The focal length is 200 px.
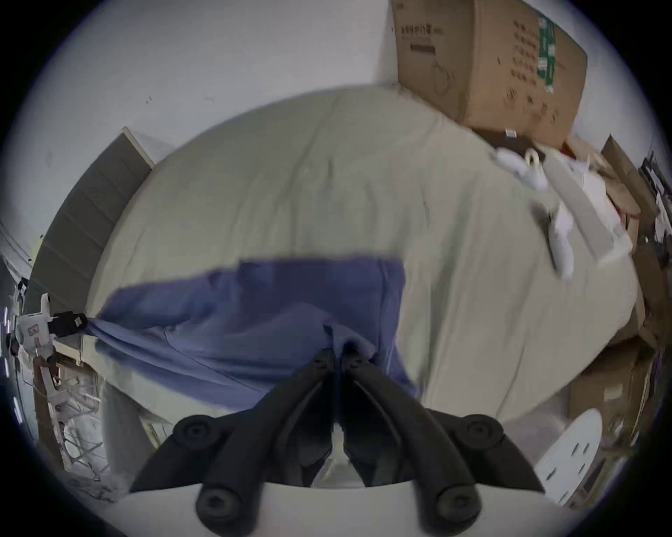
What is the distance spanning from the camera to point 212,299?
0.226m

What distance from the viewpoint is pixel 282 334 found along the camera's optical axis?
0.180 meters

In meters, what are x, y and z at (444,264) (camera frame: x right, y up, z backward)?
(0.127, 0.005, -0.212)

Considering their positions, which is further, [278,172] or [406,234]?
[278,172]

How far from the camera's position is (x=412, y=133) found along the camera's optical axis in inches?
13.93

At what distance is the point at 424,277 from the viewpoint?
209 mm

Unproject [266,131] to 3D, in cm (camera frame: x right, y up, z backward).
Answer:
(-20.7, 41.1, -47.9)

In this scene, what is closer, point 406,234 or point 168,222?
point 406,234

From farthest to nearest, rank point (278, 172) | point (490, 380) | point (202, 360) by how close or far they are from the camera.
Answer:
point (278, 172)
point (202, 360)
point (490, 380)

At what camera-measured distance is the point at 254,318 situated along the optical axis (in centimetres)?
19.9

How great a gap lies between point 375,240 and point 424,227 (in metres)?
0.068

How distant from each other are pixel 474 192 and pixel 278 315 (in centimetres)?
33.7

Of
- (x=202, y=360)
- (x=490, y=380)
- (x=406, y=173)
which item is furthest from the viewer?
(x=406, y=173)

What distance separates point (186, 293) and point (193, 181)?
0.390 metres

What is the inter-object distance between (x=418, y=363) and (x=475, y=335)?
71mm

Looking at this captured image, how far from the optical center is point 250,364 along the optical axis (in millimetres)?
176

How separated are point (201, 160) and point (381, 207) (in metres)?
0.632

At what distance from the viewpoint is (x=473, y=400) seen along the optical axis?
14.1cm

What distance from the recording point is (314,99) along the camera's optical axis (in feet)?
1.895

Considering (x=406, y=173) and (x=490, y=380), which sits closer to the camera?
(x=490, y=380)

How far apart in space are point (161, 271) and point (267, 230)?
254 millimetres

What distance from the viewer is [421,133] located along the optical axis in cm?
35.3

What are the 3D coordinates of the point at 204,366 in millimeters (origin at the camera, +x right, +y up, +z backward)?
(-154, -114, -181)
